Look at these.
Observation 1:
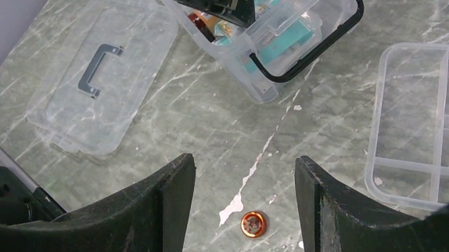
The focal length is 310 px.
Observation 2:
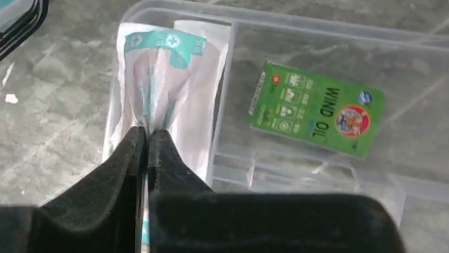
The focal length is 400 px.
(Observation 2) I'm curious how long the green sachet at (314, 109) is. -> 5.7 cm
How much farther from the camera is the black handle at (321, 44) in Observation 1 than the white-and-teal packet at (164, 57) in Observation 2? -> 10.9 cm
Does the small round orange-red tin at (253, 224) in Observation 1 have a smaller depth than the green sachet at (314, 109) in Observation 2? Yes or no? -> No
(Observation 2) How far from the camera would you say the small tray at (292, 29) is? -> 21.0 cm
